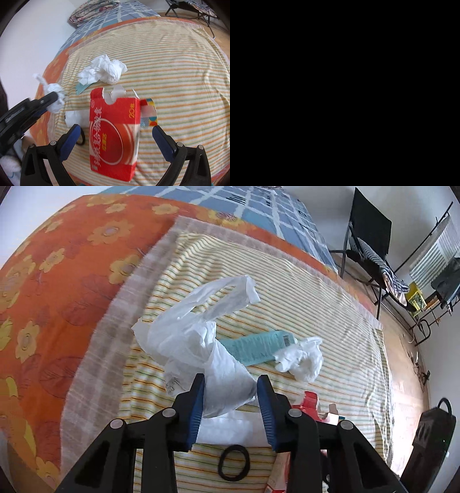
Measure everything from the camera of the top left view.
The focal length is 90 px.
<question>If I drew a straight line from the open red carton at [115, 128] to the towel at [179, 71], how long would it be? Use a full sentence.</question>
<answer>The distance from the open red carton at [115, 128] to the towel at [179, 71] is 16.0 centimetres.</answer>
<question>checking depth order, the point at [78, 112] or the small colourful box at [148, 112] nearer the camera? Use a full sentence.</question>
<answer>Checking the point at [78, 112] against the small colourful box at [148, 112], the one with less depth is the small colourful box at [148, 112].</answer>
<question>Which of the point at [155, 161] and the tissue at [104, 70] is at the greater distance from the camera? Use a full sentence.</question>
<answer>Measured from the camera, the farther of the point at [155, 161] and the tissue at [104, 70] is the tissue at [104, 70].</answer>
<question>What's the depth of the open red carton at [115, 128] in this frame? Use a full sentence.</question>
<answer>Seen from the camera, the open red carton at [115, 128] lies at a depth of 11.9 centimetres.</answer>
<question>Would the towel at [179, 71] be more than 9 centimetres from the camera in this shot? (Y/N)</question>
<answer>Y</answer>
